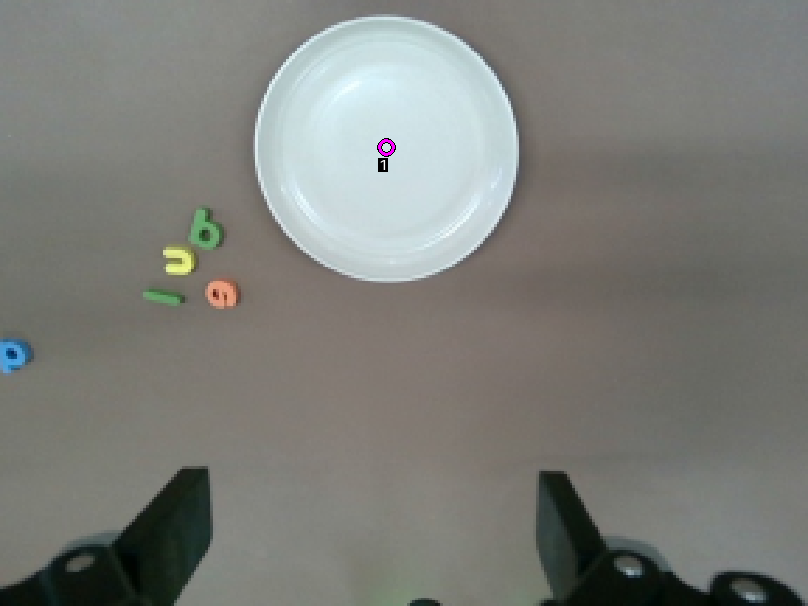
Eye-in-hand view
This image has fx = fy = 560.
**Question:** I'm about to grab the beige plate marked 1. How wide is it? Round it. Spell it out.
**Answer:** Eight inches

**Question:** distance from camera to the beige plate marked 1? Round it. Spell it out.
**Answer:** Seventeen inches

